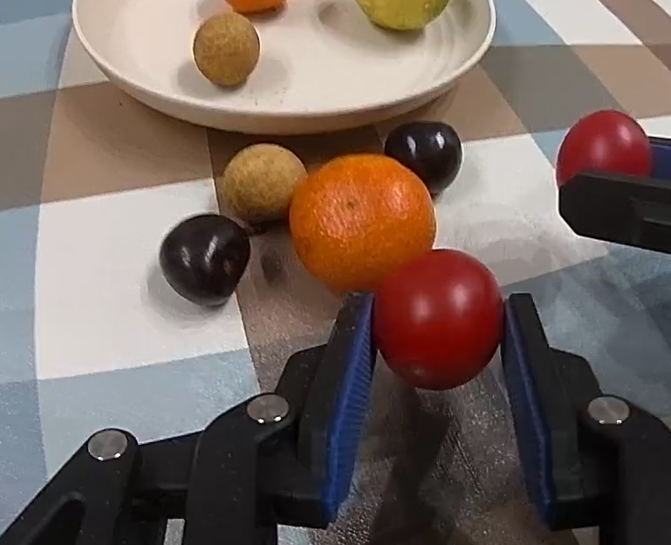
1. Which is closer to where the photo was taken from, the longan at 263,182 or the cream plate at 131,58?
The longan.
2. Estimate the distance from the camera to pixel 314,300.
I'd estimate 181mm.
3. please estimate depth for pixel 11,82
About 225mm from the camera.
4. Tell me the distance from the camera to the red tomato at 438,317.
I'd say 114mm.
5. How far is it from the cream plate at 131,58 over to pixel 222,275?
138mm
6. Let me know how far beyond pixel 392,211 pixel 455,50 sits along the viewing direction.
Pixel 455,50 is farther by 89mm.
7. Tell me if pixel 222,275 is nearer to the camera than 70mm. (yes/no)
No.
